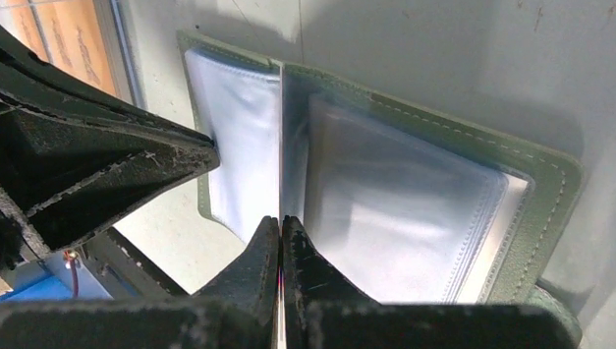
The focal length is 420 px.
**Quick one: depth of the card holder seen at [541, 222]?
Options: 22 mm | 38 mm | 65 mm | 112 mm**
112 mm

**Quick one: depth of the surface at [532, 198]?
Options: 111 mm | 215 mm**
111 mm

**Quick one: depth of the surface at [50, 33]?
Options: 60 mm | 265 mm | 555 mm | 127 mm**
265 mm

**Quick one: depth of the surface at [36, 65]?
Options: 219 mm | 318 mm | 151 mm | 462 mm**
151 mm

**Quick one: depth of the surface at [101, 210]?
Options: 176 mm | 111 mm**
176 mm

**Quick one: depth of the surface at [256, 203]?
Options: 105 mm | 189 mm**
189 mm

